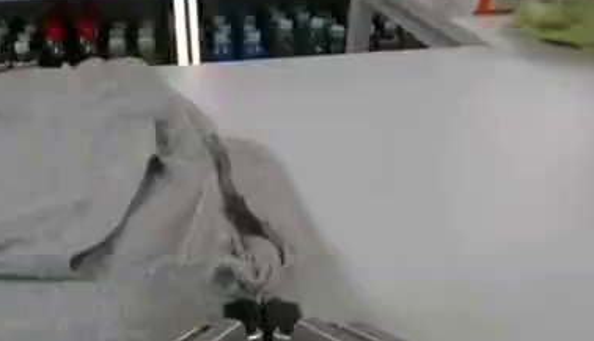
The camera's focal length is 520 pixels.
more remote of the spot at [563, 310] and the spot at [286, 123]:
The spot at [286, 123]
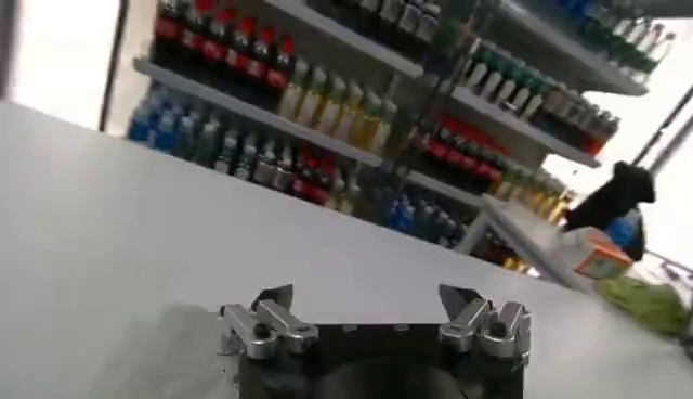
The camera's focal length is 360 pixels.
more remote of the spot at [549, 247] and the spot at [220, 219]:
The spot at [549, 247]
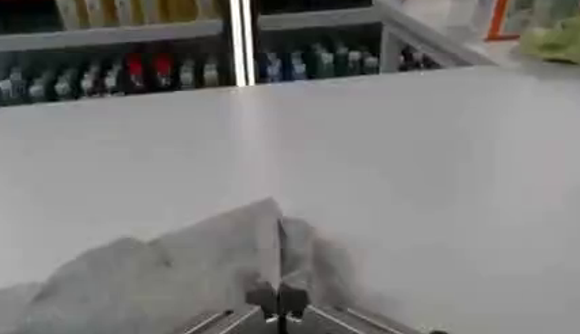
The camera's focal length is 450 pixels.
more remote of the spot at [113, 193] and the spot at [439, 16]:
The spot at [439, 16]
